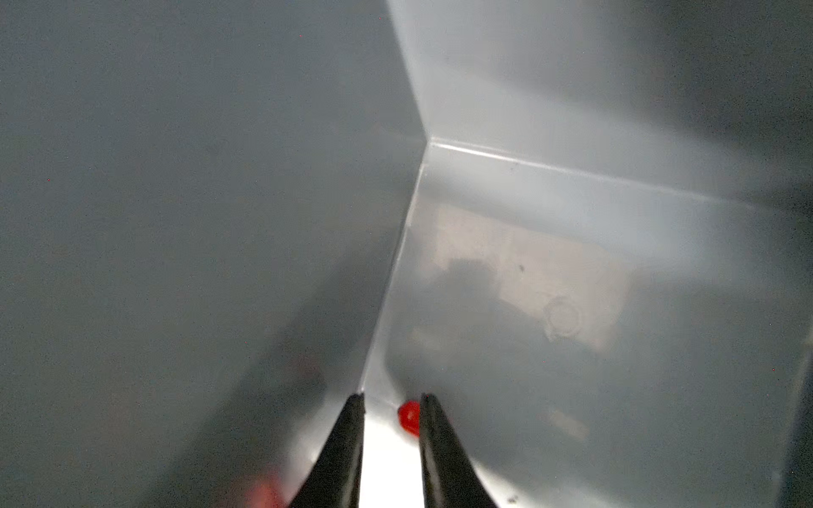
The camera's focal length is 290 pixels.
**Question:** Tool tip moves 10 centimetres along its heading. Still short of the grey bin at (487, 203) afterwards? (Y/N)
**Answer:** N.

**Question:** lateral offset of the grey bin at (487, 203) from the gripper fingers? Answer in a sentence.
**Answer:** The arm's lateral step to align the jaws with the grey bin at (487, 203) is 3.5 centimetres right.

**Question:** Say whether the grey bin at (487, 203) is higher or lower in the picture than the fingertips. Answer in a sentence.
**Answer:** The grey bin at (487, 203) is higher in the picture.

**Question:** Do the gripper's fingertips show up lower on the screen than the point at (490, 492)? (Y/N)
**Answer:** N.

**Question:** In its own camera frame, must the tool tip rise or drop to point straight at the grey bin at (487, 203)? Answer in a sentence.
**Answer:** In the wrist camera frame, the gripper points at the grey bin at (487, 203) by going up.

